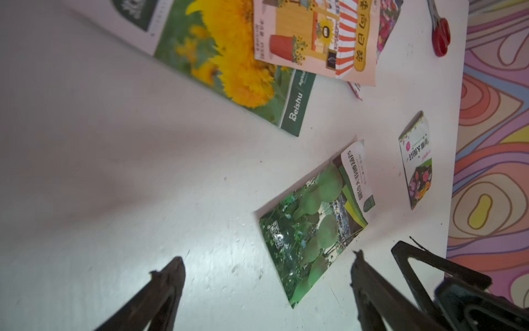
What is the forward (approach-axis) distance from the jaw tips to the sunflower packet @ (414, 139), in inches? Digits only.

9.8

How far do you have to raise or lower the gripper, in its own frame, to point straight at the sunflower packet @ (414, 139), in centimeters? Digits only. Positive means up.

-2.7

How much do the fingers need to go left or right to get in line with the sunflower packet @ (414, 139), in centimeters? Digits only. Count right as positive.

26.6

